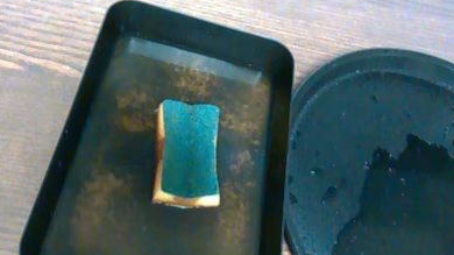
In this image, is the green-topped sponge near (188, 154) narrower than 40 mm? nope
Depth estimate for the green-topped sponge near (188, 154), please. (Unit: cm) 31.6 cm, roughly.
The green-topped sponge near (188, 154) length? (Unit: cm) 9.3 cm, roughly.
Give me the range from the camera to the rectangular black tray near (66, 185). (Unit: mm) Depth: 313 mm.
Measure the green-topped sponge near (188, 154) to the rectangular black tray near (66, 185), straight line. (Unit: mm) Approximately 104 mm.
